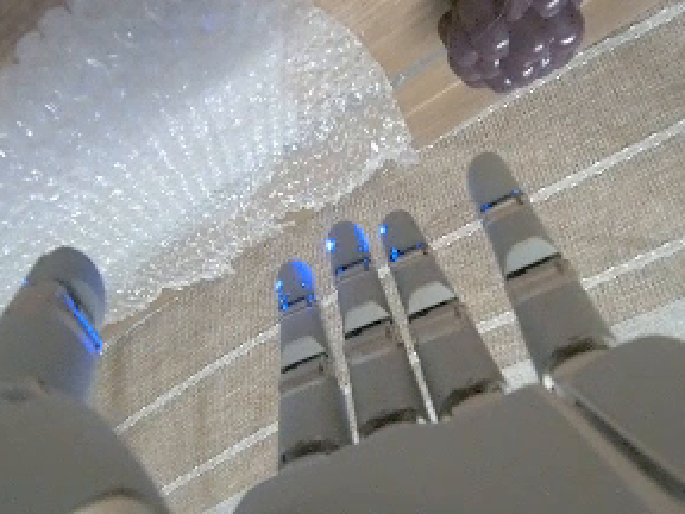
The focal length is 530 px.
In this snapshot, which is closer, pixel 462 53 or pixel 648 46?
pixel 462 53

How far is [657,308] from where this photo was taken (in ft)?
1.954

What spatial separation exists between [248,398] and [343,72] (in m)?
0.524

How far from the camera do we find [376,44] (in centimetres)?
30.1

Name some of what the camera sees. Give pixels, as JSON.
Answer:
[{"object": "wrap", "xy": [67, 170]}]

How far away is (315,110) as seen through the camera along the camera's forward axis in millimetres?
308

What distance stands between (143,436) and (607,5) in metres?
0.742

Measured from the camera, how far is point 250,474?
726 mm

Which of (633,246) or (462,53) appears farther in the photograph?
(633,246)

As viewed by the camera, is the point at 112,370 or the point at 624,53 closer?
the point at 624,53

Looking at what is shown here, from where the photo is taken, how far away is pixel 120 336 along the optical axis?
75.7 centimetres

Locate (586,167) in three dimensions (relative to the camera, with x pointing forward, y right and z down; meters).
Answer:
(0.604, 0.273, -0.090)

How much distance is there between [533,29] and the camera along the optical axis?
25.5cm

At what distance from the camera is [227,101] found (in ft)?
0.859

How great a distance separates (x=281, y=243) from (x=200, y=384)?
221mm

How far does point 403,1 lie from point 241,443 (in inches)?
23.79

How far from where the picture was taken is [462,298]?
64.4 centimetres

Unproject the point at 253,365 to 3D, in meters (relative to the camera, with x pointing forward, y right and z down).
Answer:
(0.714, -0.122, 0.138)
